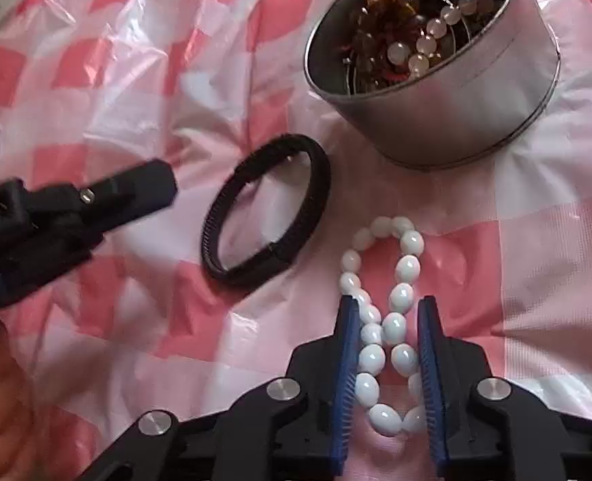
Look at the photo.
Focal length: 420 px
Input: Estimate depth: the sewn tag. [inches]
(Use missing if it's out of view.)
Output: missing
Input: I need the actual distance from the surface at column 278, row 10 to the surface at column 382, row 193, not the on-screen one. [inches]
Output: approximately 7.5 inches
Input: What's the range from the camera to the round metal tin (inches)? (Use missing if it's out of view.)
Output: approximately 4.8 inches
